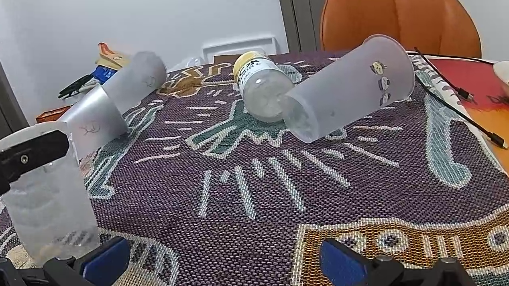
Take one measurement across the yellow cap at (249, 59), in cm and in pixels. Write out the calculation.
Physical span ≈ 4.8 cm
Edges: (232, 73), (259, 52)
Apparent span = √((259 − 232)² + (73 − 52)²) = 34 px
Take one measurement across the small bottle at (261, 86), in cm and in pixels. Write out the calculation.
Physical span ≈ 5.7 cm
Edges: (244, 104), (279, 69)
Apparent span = √((279 − 244)² + (104 − 69)²) = 49 px
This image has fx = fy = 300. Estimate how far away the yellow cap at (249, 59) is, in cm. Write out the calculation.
Distance from the camera = focal length × physical span ÷ apparent span = 300 × 4.8 ÷ 34 = 42.4 cm
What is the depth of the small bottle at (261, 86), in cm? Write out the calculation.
Distance from the camera = focal length × physical span ÷ apparent span = 300 × 5.7 ÷ 49 = 34.9 cm
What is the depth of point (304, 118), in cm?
27.3
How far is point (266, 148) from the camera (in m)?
0.30
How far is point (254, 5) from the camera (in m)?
1.57
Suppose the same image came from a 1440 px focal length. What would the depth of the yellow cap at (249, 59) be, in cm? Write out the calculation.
Distance from the camera = focal length × physical span ÷ apparent span = 1440 × 4.8 ÷ 34 = 203.3 cm
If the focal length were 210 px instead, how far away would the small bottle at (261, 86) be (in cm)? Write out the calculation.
Distance from the camera = focal length × physical span ÷ apparent span = 210 × 5.7 ÷ 49 = 24.4 cm
